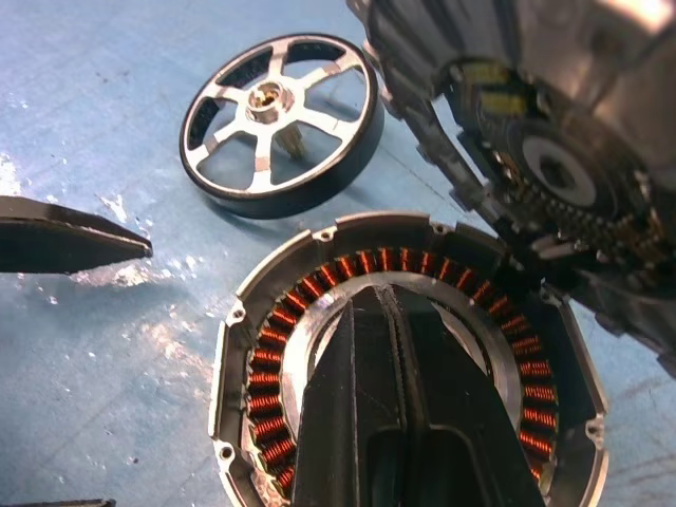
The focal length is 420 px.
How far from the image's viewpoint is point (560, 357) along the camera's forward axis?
0.11 metres

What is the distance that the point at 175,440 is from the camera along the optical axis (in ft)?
0.41

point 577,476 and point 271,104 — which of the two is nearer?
point 577,476

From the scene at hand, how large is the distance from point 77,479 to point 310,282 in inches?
3.48

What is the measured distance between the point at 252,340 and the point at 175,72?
0.17 meters

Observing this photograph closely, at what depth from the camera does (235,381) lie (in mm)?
107

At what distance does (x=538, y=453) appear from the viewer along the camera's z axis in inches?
3.81

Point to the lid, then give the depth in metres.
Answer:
(549,160), 0.073 metres

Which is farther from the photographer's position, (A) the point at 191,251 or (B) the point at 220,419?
(A) the point at 191,251

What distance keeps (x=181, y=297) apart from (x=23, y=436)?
6.2cm

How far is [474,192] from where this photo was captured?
0.11m

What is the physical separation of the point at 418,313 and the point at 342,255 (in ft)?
0.17

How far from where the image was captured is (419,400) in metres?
0.06

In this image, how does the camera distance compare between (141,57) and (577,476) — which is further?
(141,57)

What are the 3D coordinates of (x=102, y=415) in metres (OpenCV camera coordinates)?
(-0.072, 0.051, 0.130)

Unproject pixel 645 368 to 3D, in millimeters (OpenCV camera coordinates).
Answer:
(101, 37, 134)

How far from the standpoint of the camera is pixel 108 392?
0.13 meters

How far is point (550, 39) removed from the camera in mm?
50
